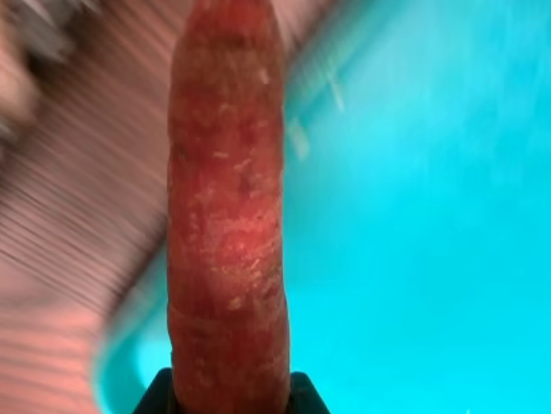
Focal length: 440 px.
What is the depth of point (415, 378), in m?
0.207
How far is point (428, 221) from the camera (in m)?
0.170
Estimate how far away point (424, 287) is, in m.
0.184
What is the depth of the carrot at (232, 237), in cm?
7.5
